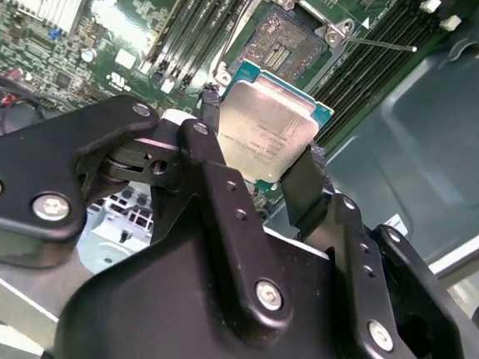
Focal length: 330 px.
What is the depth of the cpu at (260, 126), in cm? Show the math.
Real size: about 4.2 cm
Edge pixels: (221, 103), (301, 151)
Size in the image = sqrt((301 - 221)^2 + (151 - 103)^2) = 93 px
Distance = focal length * real size / size in the image = 330 * 4.2 / 93 = 14.9 cm
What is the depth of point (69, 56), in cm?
25.7
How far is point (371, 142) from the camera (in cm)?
25.3
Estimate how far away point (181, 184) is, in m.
0.10
